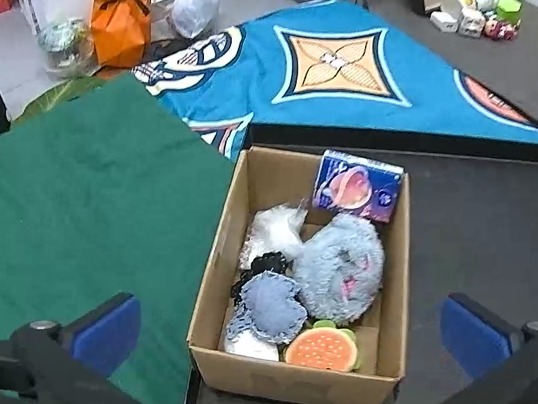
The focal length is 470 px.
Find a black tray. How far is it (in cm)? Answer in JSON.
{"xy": [500, 220], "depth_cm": 47.6}
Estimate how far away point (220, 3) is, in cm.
164.7
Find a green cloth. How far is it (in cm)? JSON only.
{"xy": [100, 198], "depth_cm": 50.2}
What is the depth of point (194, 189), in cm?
51.0
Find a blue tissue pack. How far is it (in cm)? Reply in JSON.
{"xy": [360, 186], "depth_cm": 38.8}
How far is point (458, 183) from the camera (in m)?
0.510
